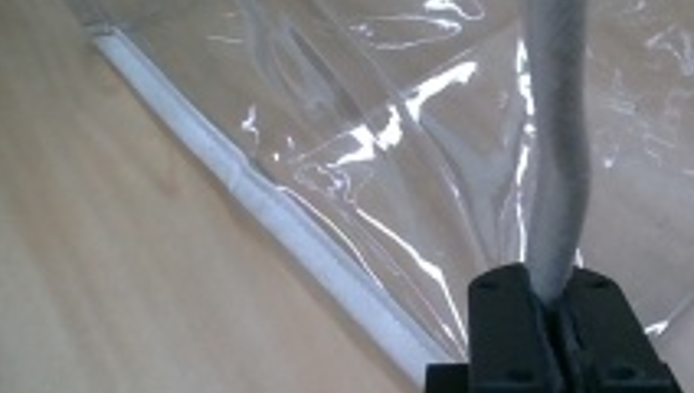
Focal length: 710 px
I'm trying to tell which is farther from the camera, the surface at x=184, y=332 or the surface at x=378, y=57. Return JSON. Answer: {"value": "surface at x=378, y=57"}
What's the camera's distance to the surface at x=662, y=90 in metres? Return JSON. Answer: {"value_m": 0.205}
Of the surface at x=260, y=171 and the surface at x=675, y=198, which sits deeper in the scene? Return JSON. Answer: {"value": "surface at x=260, y=171"}
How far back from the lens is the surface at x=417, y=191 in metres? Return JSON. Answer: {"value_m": 0.207}
